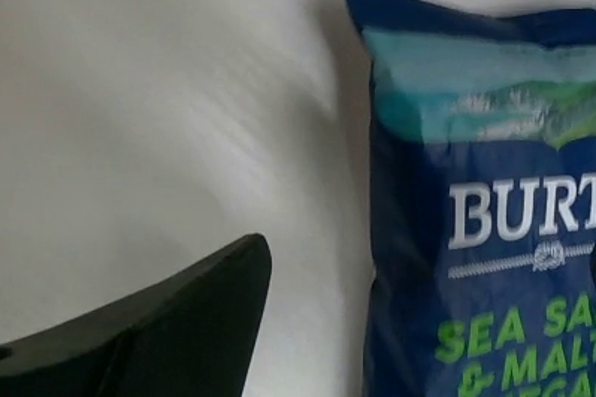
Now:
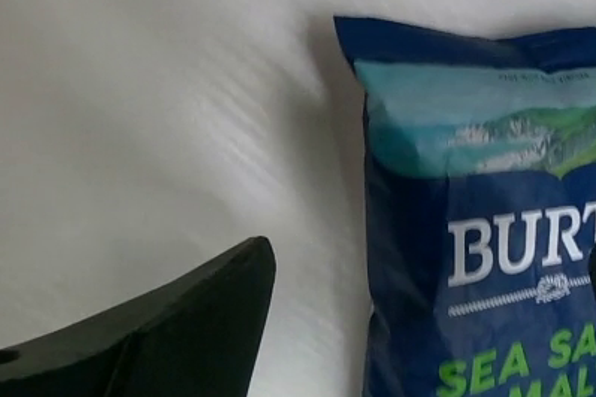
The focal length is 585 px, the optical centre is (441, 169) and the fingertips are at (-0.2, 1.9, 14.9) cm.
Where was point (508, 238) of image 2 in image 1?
[507, 204]
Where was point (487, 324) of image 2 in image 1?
[485, 288]
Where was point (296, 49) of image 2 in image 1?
[304, 25]
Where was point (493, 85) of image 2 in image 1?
[494, 58]
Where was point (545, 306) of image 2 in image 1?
[542, 274]
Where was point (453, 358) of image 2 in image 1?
[452, 319]
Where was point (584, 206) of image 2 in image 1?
[580, 178]
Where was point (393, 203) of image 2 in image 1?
[397, 168]
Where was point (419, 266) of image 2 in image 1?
[421, 228]
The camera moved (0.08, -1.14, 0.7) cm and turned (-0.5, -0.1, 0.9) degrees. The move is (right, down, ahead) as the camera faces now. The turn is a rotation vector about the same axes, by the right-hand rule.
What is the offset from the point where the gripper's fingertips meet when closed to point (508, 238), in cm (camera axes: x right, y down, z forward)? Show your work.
Same point in image 1: (507, 204)
Lens distortion: small
Without the rotation = (507, 204) rotated by (0.5, 0.1, -0.9) degrees = (509, 198)
Shift in y = 198 - 238 = -40 px
Pixels from centre = 198 - 169 = 29 px
Depth = (focal length * move down - pixels from centre * move ahead) / shift = (585 * (-1.14) - 29 * 0.7) / (-40) = (-666.9 - 20.3) / (-40) = -687.2 / (-40) = 17.2 cm
Right of the camera = (x - centre x) * depth / focal length = (508 - 441) * 17.2 / 585 = 2.0 cm
Down from the camera = (y - centre y) * depth / focal length = (238 - 169) * 17.2 / 585 = 2.0 cm
From the fingertips = (right, down, depth) - fingertips = (2.0, 2.0, 17.2) - (-0.2, 1.9, 14.9) = (2.2, 0.1, 2.3) cm
Between the fingers? maybe
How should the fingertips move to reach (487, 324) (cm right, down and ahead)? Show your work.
Same point in image 1: (485, 288)
Lens distortion: small
Without the rotation = (485, 288) rotated by (0.5, 0.1, -0.9) degrees = (488, 282)
Shift in y = 282 - 324 = -42 px
Pixels from centre = 282 - 169 = 113 px
Depth = (focal length * move down - pixels from centre * move ahead) / shift = (585 * (-1.14) - 113 * 0.7) / (-42) = (-666.9 - 79.1) / (-42) = -746 / (-42) = 17.8 cm
Right of the camera = (x - centre x) * depth / focal length = (487 - 441) * 17.8 / 585 = 1.4 cm
Down from the camera = (y - centre y) * depth / focal length = (324 - 169) * 17.8 / 585 = 4.7 cm
From the fingertips = (right, down, depth) - fingertips = (1.4, 4.7, 17.8) - (-0.2, 1.9, 14.9) = (1.6, 2.8, 2.9) cm
Between the fingers? no
